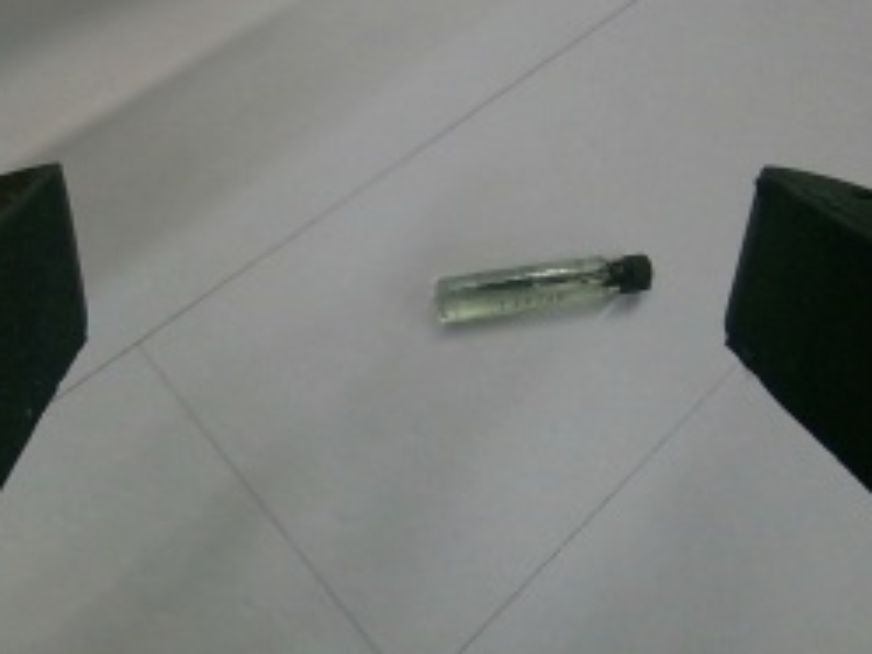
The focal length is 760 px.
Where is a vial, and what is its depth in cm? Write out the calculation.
Pixel: (513, 292)
Opposite edges: (435, 303), (649, 271)
Size in pixels = √((649 - 435)² + (303 - 271)²) = 216 px
True size ≈ 5.2 cm
Distance from the camera = focal length · true size / size in pixels = 760 · 5.2 / 216 = 18.3 cm
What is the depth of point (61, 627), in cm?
14.5
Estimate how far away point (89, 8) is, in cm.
21.7
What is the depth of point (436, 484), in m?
0.16
